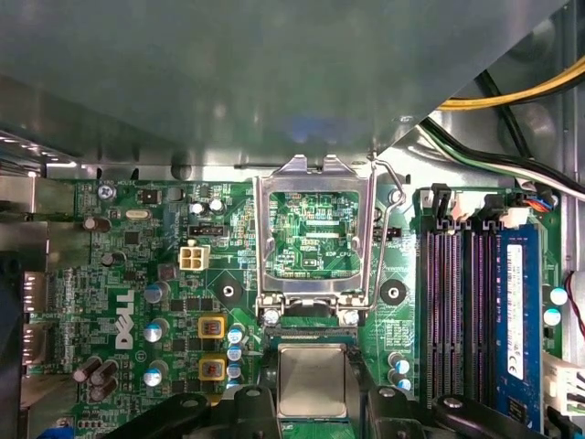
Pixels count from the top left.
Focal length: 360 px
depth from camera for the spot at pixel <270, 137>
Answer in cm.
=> 12.2 centimeters.
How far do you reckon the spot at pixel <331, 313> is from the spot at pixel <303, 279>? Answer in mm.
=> 20 millimeters.
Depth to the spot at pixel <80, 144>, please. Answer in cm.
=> 13.2 centimeters.
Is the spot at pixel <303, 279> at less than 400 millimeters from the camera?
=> Yes.
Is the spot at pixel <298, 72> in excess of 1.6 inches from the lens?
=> Yes.
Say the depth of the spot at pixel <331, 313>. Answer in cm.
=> 16.3 centimeters.
